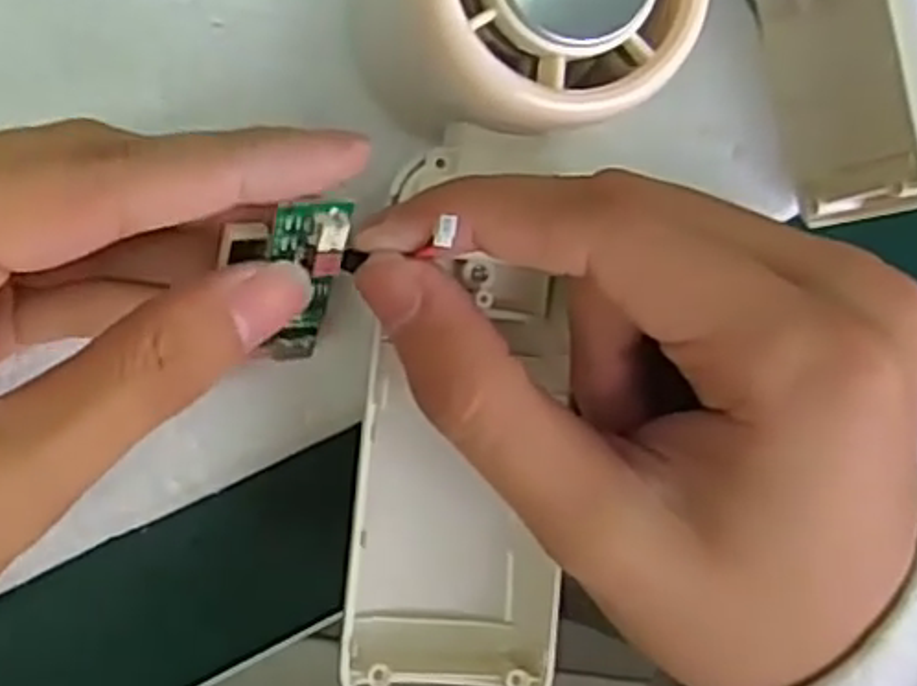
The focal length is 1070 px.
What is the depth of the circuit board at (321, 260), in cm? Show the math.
Edge pixels: (316, 201), (285, 359)
Real span ~ 3.1 cm
Span in the image = sqrt((316 - 285)**2 + (359 - 201)**2) = 161 px
Distance from the camera = focal length * real span / span in the image = 1070 * 3.1 / 161 = 20.6 cm
